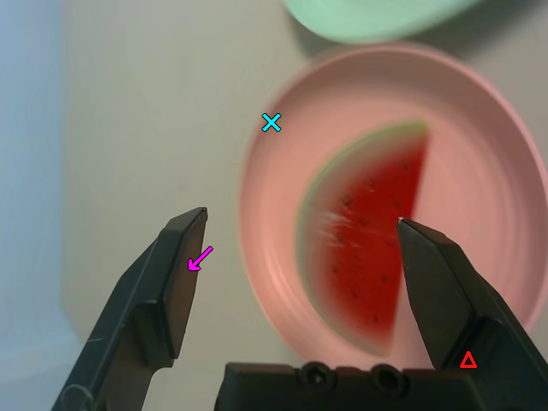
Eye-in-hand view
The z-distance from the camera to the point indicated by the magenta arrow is 10.6 centimetres.
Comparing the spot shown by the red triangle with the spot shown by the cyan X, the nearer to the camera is the spot shown by the red triangle.
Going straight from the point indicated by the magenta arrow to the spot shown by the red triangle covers 8.0 centimetres.
